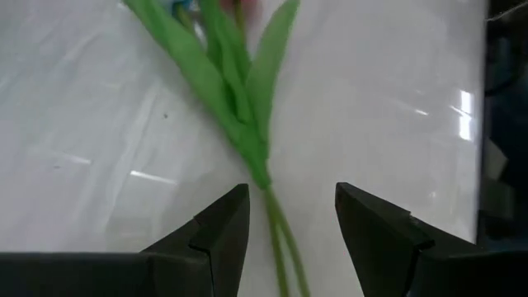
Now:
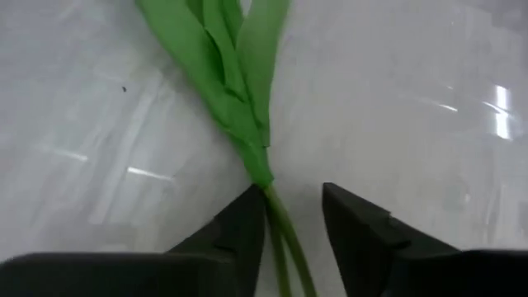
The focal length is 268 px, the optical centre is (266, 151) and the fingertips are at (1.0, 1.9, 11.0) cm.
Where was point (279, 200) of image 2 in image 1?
[277, 201]
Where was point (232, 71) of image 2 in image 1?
[243, 106]
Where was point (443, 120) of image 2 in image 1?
[415, 124]
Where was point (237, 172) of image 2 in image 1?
[240, 179]
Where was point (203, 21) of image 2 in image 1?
[222, 71]
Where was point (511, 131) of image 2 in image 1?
[472, 132]
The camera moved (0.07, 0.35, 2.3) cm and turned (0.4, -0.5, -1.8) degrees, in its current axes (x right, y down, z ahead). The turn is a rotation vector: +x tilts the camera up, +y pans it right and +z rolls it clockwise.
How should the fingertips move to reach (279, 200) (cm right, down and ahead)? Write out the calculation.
Same point in image 1: (277, 201)
Lens distortion: small
Corrected for the turn = (277, 201) rotated by (-0.4, 0.5, 1.8) degrees = (278, 203)
Parallax in y = 203 - 200 = 3 px, too small to triangulate
Depth ≈ 10.1 cm
Right of the camera = (x - centre x) × depth / focal length = (279 - 266) × 10.1 / 268 = 0.5 cm
Down from the camera = (y - centre y) × depth / focal length = (200 - 151) × 10.1 / 268 = 1.8 cm
Offset = (right, down, depth) - fingertips = (0.5, 1.8, 10.1) - (1.0, 1.9, 11.0) = (-0.5, -0.1, -0.9) cm
Is that point where the fingertips would close? yes
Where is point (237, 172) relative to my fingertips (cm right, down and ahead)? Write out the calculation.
Same point in image 1: (240, 179)
Lens distortion: small
Corrected for the turn = (240, 179) rotated by (-0.4, 0.5, 1.8) degrees = (241, 180)
Parallax in y = 180 - 172 = 8 px, too small to triangulate
Depth ≈ 10.1 cm
Right of the camera = (x - centre x) × depth / focal length = (237 - 266) × 10.1 / 268 = -1.1 cm
Down from the camera = (y - centre y) × depth / focal length = (172 - 151) × 10.1 / 268 = 0.8 cm
Offset = (right, down, depth) - fingertips = (-1.1, 0.8, 10.1) - (1.0, 1.9, 11.0) = (-2.1, -1.1, -0.9) cm
Is that point where the fingertips would close? maybe
